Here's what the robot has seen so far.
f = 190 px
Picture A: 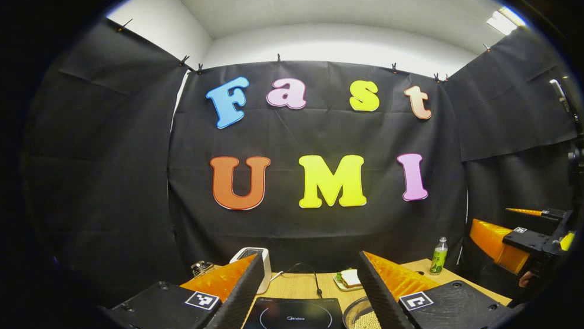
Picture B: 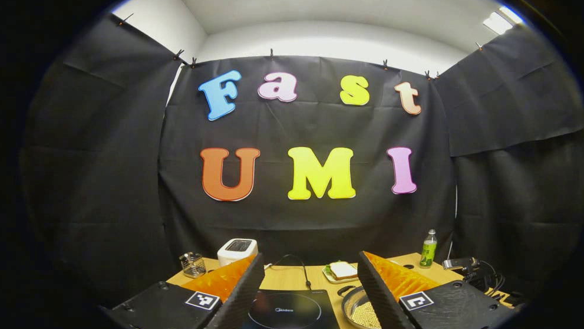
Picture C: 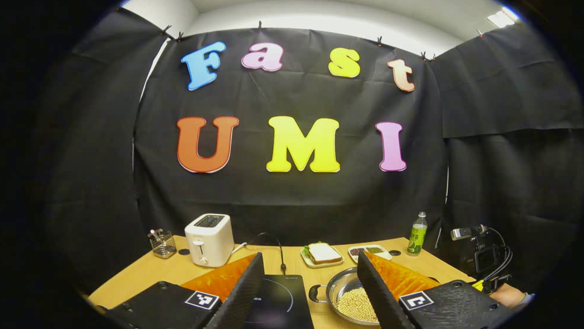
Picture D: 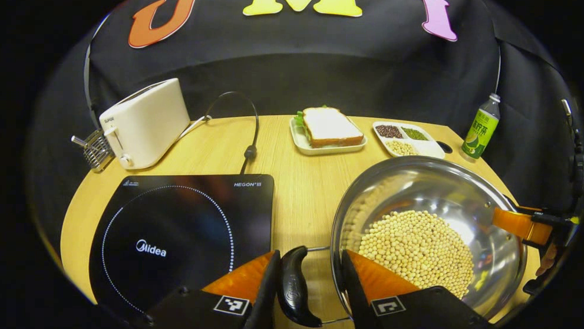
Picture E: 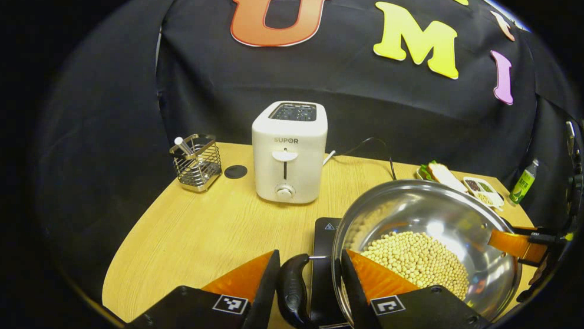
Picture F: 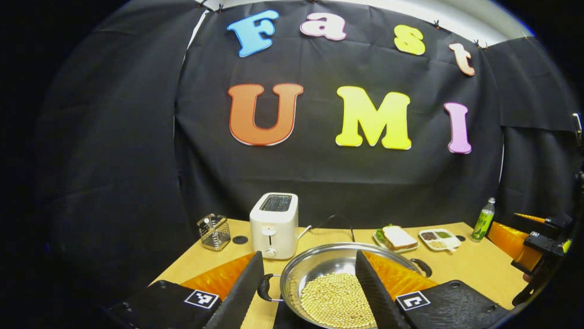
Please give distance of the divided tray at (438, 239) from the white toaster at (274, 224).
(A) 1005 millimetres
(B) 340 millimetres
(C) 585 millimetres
C
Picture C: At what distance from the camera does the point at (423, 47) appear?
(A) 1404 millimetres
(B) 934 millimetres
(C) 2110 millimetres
B
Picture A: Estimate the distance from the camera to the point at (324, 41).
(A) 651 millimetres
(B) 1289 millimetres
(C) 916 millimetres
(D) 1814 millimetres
B
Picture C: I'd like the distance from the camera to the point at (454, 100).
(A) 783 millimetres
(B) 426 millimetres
A
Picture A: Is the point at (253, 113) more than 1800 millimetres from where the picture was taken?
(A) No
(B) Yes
A
